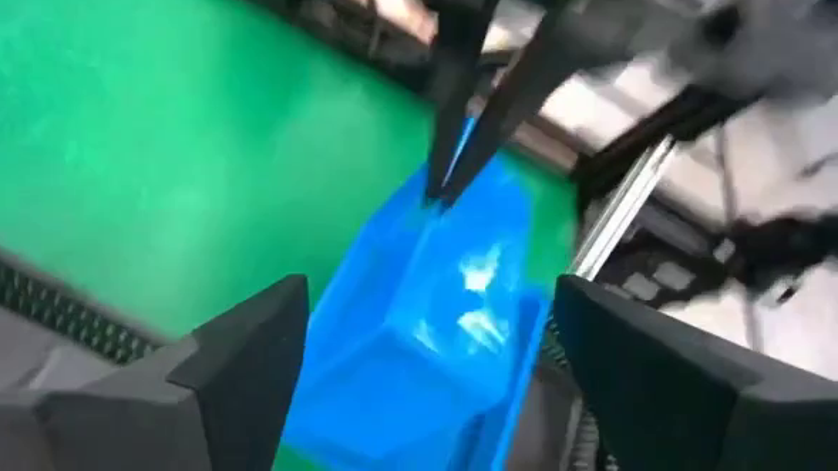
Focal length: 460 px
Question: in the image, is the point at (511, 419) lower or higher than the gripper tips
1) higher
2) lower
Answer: 2

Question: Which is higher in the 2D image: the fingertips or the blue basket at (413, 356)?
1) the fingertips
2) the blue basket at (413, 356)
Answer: 1

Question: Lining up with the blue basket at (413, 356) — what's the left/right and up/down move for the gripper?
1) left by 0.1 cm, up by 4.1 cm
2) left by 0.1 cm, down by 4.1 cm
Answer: 2

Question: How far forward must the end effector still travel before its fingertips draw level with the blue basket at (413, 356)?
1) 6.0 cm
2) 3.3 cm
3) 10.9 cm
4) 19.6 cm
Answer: 2

